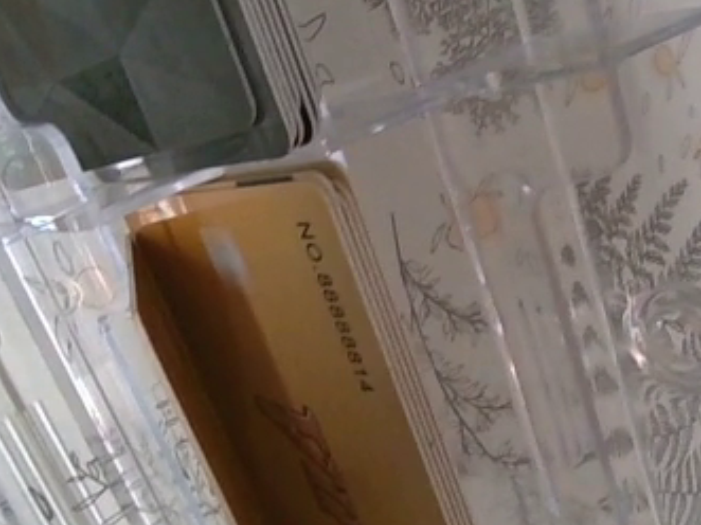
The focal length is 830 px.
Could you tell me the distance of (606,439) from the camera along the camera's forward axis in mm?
238

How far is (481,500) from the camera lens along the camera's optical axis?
0.708 ft

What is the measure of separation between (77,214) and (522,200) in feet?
0.364

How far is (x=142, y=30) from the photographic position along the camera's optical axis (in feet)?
0.324

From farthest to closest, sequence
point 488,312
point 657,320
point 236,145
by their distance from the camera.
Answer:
point 657,320, point 488,312, point 236,145

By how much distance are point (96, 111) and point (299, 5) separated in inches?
3.10

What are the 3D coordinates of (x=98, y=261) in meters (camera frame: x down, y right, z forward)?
(0.000, -0.048, 0.160)

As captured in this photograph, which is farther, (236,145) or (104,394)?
(104,394)

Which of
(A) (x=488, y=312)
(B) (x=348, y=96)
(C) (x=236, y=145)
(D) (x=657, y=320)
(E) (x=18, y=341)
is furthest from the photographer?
(D) (x=657, y=320)

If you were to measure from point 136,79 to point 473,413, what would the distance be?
0.451 feet

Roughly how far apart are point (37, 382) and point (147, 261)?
52 mm

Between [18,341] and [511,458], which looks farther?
[511,458]

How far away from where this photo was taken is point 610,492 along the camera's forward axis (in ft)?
0.791

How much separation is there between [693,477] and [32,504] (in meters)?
0.200

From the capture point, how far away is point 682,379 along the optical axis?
253 millimetres

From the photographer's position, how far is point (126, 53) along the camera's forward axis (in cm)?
10.2

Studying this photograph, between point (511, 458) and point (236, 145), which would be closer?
point (236, 145)

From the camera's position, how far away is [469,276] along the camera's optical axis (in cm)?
20.7

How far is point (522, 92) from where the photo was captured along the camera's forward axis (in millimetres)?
209

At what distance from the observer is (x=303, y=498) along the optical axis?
4.87 inches

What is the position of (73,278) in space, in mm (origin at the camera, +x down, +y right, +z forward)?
(3, -52, 158)

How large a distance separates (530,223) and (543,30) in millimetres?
49

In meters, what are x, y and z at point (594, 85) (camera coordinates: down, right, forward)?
(-0.048, 0.066, 0.222)
